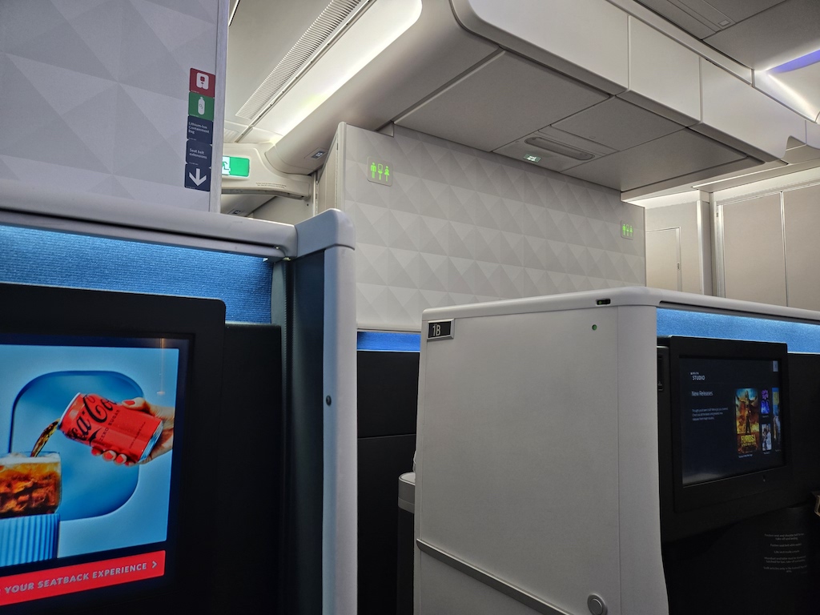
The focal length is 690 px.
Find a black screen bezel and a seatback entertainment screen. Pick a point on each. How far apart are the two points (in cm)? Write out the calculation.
Black screen bezel: pixel (740, 480), depth ≈ 129.4 cm
Seatback entertainment screen: pixel (729, 417), depth ≈ 129.1 cm
Difference in the image plane ≈ 12.0 cm
Depth difference = 129.4 − 129.1 = 0.3 cm
Distance = √(difference in the image plane² + depth difference²) = √(12.0² + 0.3²) = 12.0 cm
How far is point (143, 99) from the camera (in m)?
1.09
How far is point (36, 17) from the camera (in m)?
1.02
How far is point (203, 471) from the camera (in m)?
0.88
